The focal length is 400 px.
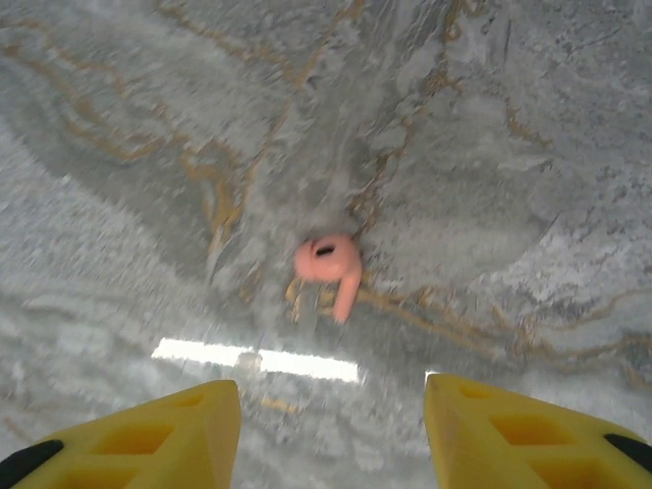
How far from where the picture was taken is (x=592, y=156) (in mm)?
124

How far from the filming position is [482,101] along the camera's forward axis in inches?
4.83

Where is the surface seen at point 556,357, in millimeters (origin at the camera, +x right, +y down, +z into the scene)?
(83, 40, 142)

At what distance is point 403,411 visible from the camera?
0.506 ft

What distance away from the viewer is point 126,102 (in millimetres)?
134

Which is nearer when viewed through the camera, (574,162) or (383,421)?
(574,162)

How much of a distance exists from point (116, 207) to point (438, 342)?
12.7cm

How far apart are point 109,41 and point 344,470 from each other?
0.598 ft

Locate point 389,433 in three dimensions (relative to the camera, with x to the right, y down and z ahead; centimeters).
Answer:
(2.5, 7.5, 15.8)

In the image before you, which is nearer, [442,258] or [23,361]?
[442,258]

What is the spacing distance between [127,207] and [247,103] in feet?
0.190

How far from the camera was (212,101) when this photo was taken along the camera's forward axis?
13.1cm

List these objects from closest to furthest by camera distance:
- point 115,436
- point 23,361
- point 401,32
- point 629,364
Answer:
point 115,436 → point 401,32 → point 629,364 → point 23,361

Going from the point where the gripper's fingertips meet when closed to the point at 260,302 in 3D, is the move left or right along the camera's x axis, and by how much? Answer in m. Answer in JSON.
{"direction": "left", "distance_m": 0.026}

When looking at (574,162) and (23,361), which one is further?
(23,361)

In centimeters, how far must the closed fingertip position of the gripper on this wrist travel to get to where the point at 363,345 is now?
5.7

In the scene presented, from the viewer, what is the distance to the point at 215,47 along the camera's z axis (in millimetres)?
126

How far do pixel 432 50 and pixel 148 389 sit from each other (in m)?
0.165

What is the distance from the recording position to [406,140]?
128 mm

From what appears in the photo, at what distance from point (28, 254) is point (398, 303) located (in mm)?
143

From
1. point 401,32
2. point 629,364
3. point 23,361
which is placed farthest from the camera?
point 23,361

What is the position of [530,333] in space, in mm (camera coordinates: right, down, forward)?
(72, 32, 141)

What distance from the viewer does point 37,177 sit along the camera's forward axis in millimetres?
144

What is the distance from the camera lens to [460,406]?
7.3cm

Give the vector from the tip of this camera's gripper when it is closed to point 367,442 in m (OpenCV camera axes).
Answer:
(0.015, 0.044, 0.067)

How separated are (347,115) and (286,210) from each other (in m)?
0.037

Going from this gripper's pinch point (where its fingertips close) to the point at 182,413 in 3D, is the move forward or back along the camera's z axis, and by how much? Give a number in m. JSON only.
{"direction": "back", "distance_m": 0.020}
